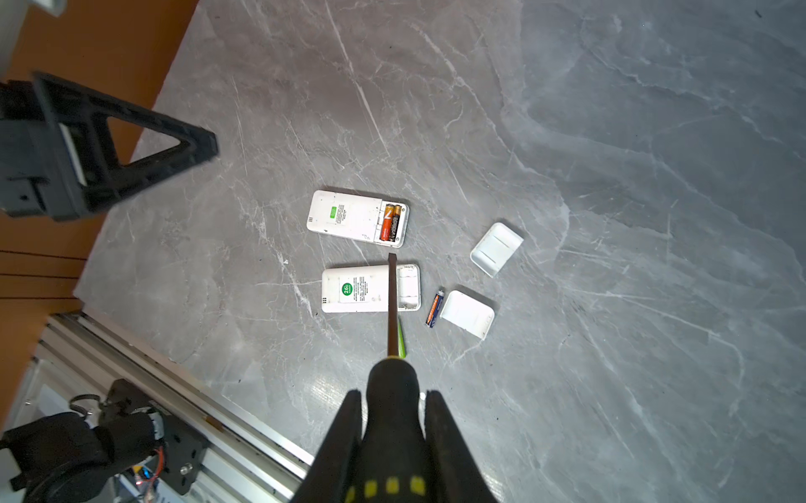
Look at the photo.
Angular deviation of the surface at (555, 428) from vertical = 90°
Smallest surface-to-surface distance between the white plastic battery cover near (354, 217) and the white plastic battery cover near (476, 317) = 8 centimetres
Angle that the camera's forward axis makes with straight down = 15°
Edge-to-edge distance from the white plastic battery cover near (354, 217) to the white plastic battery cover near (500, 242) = 9 centimetres
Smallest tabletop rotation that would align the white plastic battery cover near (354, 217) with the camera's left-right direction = 12°
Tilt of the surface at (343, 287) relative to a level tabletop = 1°
